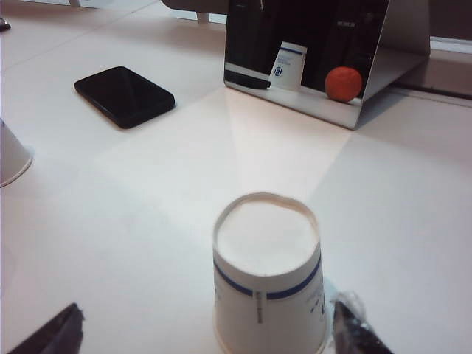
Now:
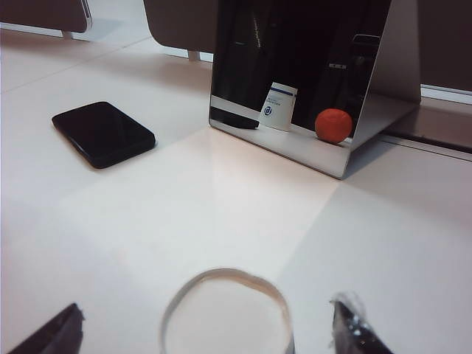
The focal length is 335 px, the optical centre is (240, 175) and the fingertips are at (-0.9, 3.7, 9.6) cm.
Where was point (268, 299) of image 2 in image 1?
[298, 215]
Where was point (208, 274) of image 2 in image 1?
[245, 198]
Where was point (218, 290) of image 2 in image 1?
[255, 210]
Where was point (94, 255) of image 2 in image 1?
[133, 203]
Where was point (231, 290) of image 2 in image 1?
[266, 209]
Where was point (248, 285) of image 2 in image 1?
[280, 205]
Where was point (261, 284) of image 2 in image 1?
[291, 203]
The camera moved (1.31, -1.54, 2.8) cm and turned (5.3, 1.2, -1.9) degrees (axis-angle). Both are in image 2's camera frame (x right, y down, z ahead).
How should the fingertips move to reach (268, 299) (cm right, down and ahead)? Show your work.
In image 1: (298, 215)
Lens distortion: small
Without the rotation = (298, 215) rotated by (-5.3, -1.2, 1.9) degrees = (290, 249)
Shift in y = 249 - 299 = -50 px
Pixels from centre = 249 - 175 = 74 px
Depth = (focal length · move down - pixels from centre · move ahead) / shift = (335 · (-1.54) - 74 · 2.8) / (-50) = (-515.9 - 207.2) / (-50) = -723.1 / (-50) = 14.5 cm
Right of the camera = (x - centre x) · depth / focal length = (268 - 240) · 14.5 / 335 = 1.2 cm
Down from the camera = (y - centre y) · depth / focal length = (299 - 175) · 14.5 / 335 = 5.4 cm
From the fingertips = (right, down, depth) - fingertips = (1.2, 5.4, 14.5) - (-0.9, 3.7, 9.6) = (2.1, 1.7, 4.9) cm
If I closed now, would that point be between the fingertips? no
